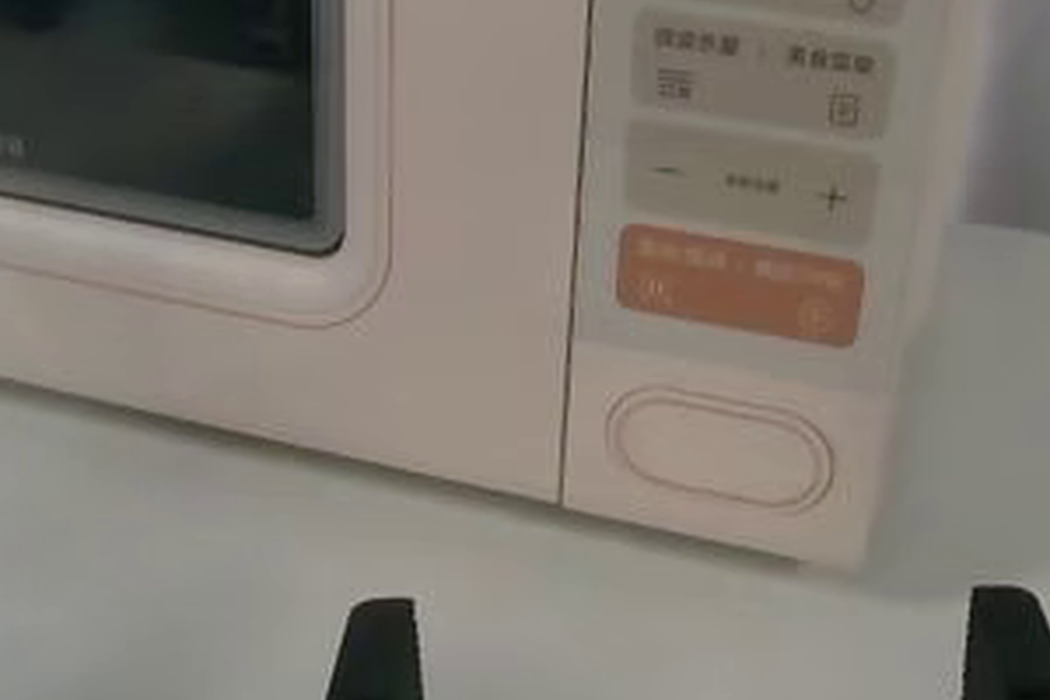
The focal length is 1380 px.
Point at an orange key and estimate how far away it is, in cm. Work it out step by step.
Position in the image: (743, 285)
Opposite edges: (617, 263), (858, 306)
Size in pixels = √((858 − 617)² + (306 − 263)²) = 245 px
True size ≈ 5.8 cm
Distance = focal length × true size ÷ size in pixels = 1380 × 5.8 ÷ 245 = 32.7 cm
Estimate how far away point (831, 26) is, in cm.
29.9
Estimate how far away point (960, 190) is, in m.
0.675
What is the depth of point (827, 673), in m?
0.336
